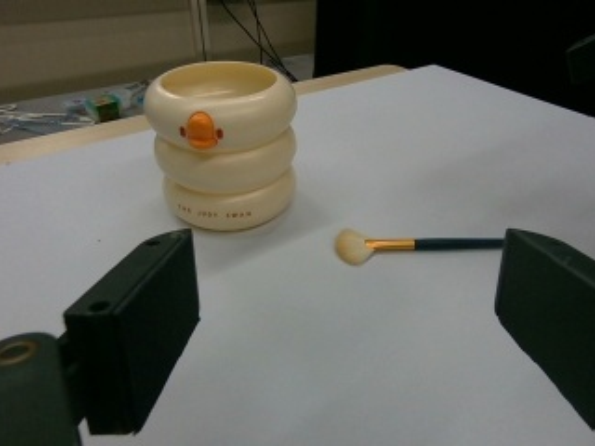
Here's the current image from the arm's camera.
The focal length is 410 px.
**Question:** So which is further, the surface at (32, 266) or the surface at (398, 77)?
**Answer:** The surface at (398, 77).

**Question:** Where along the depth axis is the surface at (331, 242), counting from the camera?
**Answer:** Roughly 30 cm.

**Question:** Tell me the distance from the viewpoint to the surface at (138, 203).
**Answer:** Roughly 34 cm.

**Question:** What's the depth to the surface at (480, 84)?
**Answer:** Roughly 61 cm.

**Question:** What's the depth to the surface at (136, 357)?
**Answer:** Roughly 7 cm.

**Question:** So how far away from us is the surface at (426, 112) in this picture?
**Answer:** Roughly 51 cm.

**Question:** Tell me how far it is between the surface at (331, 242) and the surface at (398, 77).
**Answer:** Roughly 43 cm.

